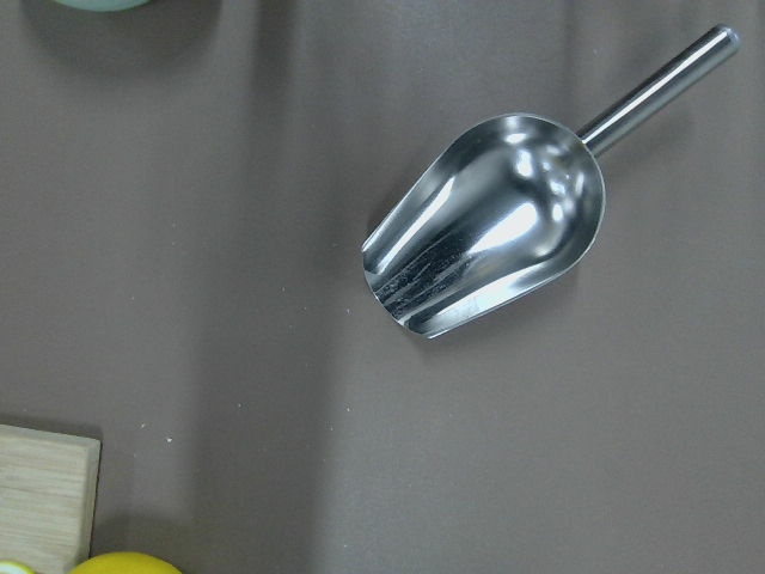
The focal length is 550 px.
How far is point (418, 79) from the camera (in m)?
0.354
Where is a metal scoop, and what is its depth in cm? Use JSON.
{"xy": [483, 246], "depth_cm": 32.6}
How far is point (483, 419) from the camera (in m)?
0.351
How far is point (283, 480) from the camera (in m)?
0.356
